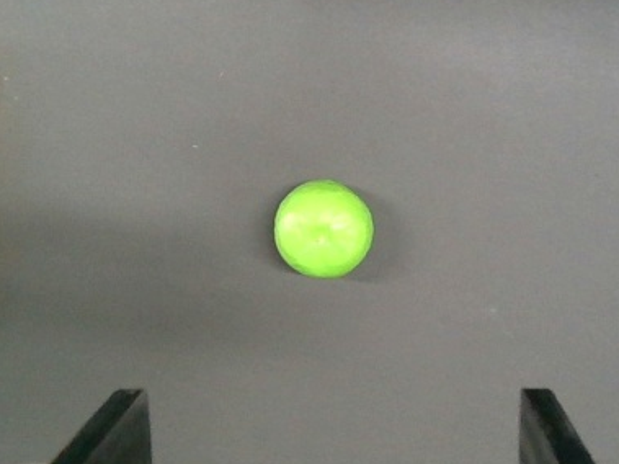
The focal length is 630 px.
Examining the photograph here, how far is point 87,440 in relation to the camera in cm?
13.3

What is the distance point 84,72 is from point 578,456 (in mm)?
507

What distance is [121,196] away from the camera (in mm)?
551

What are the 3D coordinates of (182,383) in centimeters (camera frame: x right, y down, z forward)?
(-11.2, 13.4, 58.4)

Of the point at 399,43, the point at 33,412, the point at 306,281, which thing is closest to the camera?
the point at 399,43

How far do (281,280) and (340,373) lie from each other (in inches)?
3.92

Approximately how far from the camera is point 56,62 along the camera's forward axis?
53.1 centimetres

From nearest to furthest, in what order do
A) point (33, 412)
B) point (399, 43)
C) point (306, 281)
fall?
point (399, 43) → point (306, 281) → point (33, 412)

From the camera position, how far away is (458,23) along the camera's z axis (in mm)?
496

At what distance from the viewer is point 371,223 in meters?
0.50

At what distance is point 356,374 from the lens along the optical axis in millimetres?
570

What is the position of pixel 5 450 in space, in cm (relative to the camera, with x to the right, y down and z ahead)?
(-27.5, 19.7, 61.2)

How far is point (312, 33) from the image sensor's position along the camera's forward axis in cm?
50.8

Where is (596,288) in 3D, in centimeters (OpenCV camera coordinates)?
(25.1, 4.9, 53.5)

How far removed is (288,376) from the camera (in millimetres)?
575

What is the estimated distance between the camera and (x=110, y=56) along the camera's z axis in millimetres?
526

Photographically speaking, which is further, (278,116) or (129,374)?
(129,374)

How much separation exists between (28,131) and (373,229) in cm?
30.1

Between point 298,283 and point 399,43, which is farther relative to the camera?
point 298,283

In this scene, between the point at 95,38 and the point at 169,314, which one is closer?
the point at 95,38

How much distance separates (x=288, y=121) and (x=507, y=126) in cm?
18.3

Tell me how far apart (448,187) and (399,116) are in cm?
7.2

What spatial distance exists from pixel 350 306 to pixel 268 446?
0.15 meters
